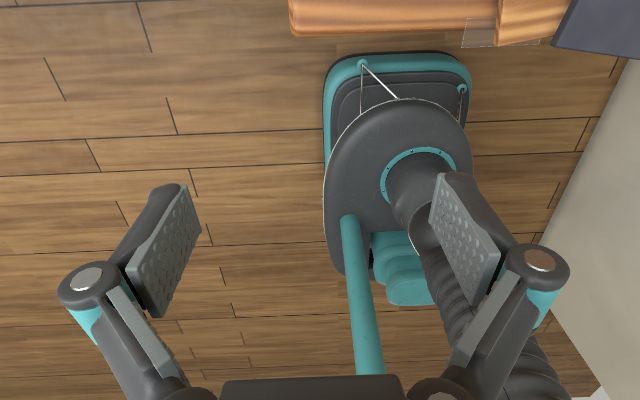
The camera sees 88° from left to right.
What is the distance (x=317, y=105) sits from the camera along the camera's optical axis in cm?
107.1

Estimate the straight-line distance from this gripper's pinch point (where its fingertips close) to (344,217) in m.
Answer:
0.704

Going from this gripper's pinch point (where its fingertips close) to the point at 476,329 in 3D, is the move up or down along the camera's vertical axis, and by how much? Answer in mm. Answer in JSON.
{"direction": "down", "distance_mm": 29}

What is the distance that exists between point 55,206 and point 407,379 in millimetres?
2165

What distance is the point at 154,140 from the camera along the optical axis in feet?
3.711

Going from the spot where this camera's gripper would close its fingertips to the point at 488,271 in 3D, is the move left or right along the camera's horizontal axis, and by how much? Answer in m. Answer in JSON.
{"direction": "right", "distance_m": 0.052}

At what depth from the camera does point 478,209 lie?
0.108 meters

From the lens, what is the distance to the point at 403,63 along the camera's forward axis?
0.871 metres

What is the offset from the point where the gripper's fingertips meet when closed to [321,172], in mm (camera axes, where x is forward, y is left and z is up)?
(1086, -8, 102)

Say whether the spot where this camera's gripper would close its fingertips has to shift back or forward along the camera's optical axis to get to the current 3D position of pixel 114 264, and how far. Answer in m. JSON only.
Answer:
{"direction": "back", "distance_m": 0.042}

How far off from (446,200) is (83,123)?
1293mm

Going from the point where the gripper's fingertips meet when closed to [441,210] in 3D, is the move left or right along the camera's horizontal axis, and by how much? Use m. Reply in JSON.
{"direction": "right", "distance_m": 0.048}

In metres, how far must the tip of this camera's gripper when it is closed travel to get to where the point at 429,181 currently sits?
0.576

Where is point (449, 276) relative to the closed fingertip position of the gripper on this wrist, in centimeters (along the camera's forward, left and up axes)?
(34.8, -19.1, -11.1)

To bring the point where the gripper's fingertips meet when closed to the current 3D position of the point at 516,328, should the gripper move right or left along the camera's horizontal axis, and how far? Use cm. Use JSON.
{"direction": "right", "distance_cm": 5.1}

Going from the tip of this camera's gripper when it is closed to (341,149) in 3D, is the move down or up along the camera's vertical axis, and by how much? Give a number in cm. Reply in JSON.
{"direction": "up", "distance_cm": 11.3}

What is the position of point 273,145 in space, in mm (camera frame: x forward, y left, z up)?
(1152, 161, 189)

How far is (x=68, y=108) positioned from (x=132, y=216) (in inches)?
17.63

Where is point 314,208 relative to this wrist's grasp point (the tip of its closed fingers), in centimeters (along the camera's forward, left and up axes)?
(118.5, 1.9, -3.3)

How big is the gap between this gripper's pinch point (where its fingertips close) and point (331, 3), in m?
0.237
